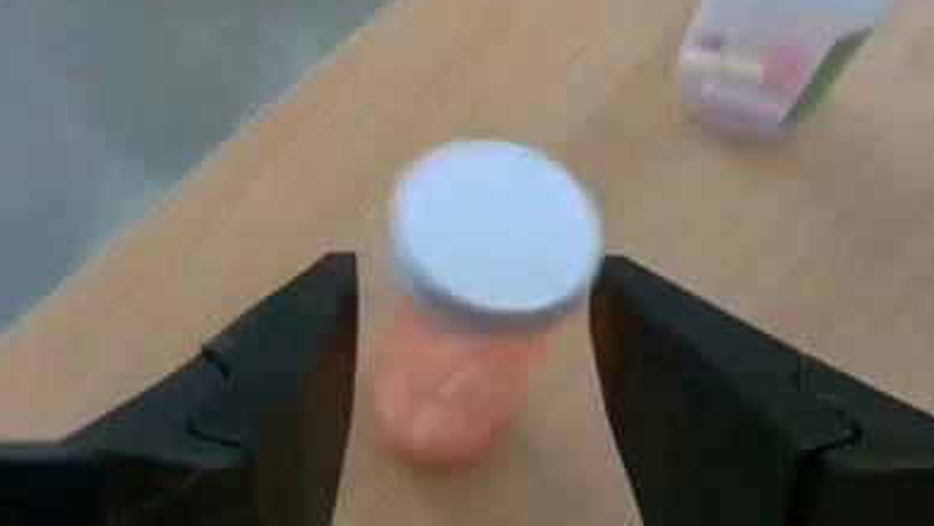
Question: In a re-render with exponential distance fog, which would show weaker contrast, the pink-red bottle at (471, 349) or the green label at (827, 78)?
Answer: The green label

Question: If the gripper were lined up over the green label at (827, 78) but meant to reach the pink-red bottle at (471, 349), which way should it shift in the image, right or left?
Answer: Left

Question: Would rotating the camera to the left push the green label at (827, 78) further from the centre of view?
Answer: Yes

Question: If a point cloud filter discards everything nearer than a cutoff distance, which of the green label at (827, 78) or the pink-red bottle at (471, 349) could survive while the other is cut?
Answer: The green label

